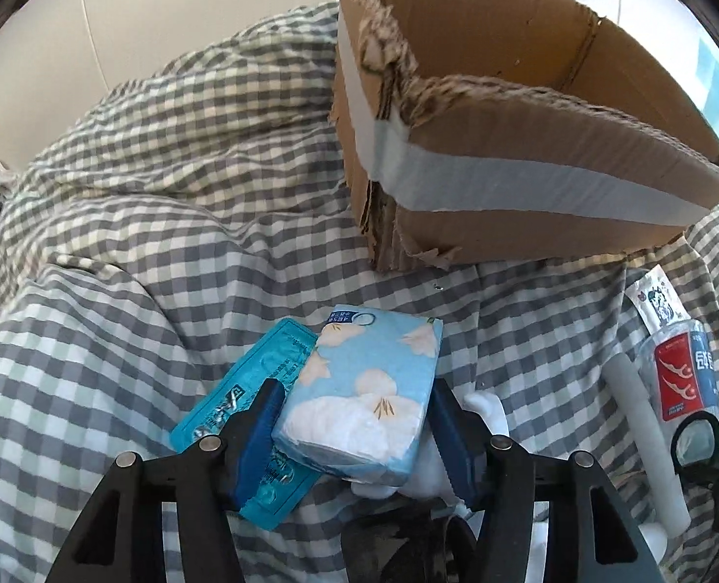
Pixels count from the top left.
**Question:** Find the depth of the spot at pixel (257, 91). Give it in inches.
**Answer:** About 8.3 inches from the camera.

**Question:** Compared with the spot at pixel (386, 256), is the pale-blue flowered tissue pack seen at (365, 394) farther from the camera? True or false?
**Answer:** False.

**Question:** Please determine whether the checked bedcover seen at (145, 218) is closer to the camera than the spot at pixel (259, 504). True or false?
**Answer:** False.

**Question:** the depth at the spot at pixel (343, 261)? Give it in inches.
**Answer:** 7.6 inches.

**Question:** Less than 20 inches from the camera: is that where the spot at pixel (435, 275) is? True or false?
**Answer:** True.

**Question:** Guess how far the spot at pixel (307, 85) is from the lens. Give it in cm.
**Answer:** I'd say 22.5 centimetres.

